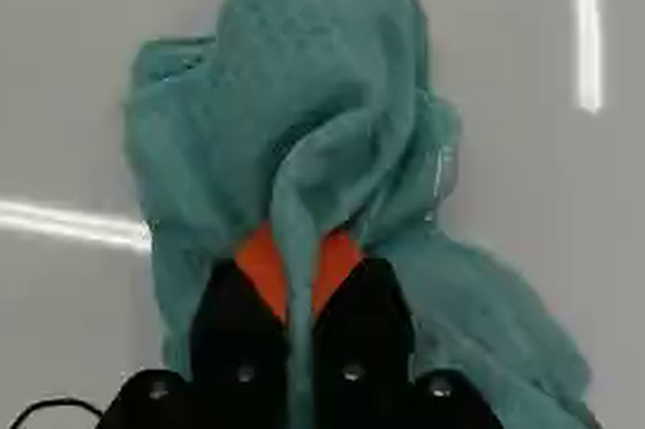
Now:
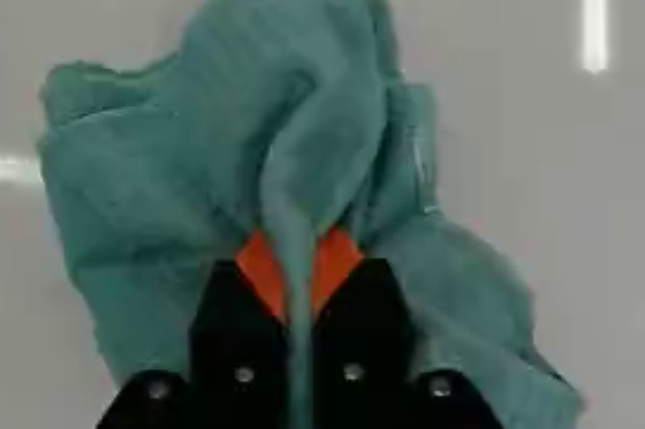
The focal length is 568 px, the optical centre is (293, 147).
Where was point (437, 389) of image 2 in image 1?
on the gripper
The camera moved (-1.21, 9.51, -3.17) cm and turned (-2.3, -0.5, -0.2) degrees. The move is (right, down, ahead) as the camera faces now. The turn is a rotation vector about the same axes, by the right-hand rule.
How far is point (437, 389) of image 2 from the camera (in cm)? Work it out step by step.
Same point in image 1: it moves with the camera, so can't triangulate
Depth by eye ≈ 12.4 cm
